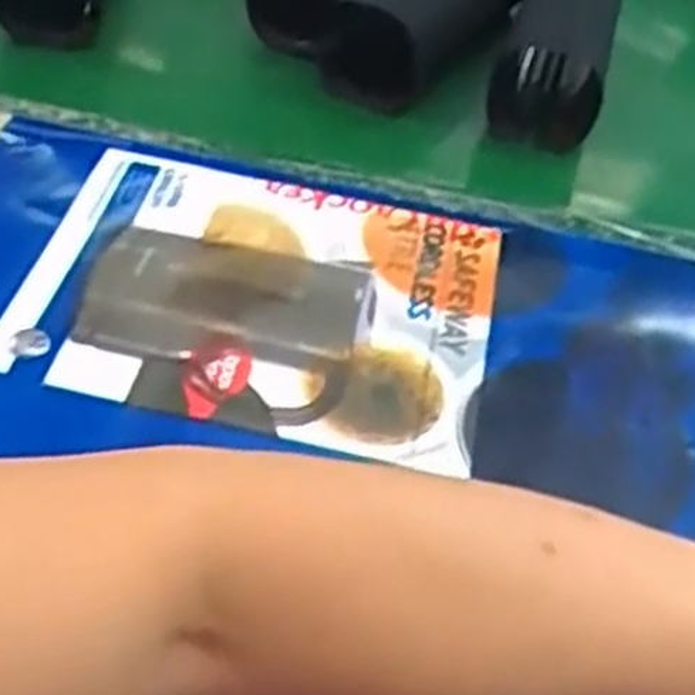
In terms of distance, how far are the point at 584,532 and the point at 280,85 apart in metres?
0.46

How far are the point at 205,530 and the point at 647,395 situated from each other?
257 millimetres

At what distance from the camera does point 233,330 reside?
1.648 ft

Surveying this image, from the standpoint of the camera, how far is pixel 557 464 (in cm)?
47.3

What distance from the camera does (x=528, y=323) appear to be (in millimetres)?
526

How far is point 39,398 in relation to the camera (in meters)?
0.46

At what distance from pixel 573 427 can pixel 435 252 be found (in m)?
0.13

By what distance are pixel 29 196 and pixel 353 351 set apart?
19.3 cm

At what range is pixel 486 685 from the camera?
34.8 centimetres

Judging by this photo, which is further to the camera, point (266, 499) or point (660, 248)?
point (660, 248)

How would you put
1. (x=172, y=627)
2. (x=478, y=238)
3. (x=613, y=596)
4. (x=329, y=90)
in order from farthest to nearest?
(x=329, y=90) → (x=478, y=238) → (x=613, y=596) → (x=172, y=627)

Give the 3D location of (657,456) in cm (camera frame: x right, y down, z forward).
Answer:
(13.9, 4.9, 48.1)

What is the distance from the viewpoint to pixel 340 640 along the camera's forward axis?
0.33 metres

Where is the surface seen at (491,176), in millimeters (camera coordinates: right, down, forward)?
(94, -112, 697)

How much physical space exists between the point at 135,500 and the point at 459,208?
334 mm

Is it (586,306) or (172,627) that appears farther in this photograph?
(586,306)

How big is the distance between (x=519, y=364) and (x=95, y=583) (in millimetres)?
258

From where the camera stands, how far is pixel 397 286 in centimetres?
54.0

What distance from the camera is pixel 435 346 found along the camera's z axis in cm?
51.8

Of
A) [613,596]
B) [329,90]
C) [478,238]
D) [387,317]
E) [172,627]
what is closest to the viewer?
[172,627]

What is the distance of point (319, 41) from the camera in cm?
70.4

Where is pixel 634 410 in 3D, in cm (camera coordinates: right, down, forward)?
(13.2, 2.9, 49.3)

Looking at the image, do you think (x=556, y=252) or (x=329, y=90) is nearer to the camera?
(x=556, y=252)
